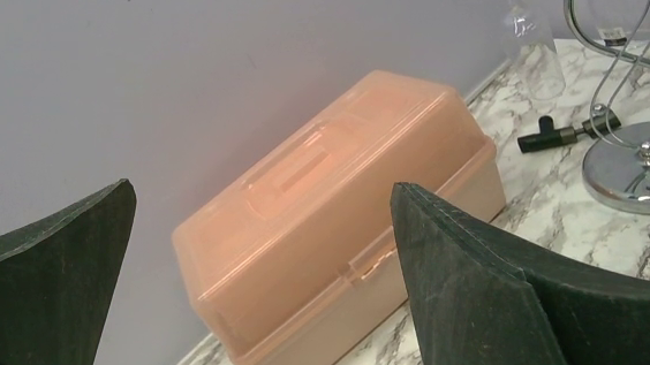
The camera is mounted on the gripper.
- Robot self-check: advance 90 mm in gripper direction; still short of the pink box located at (339, 226)? Yes or no?
- yes
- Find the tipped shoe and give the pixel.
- no tipped shoe in view
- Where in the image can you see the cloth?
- no cloth in view
